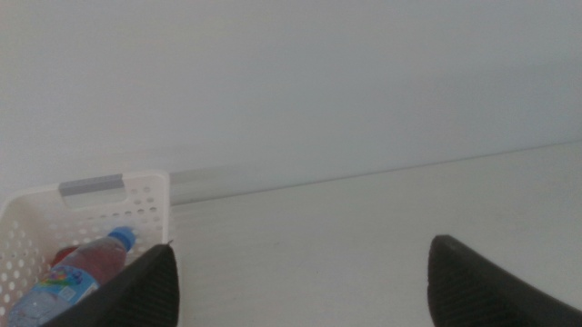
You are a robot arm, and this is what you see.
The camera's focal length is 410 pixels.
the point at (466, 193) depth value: 25 in
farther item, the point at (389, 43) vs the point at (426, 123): the point at (426, 123)
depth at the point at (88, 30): 19 in
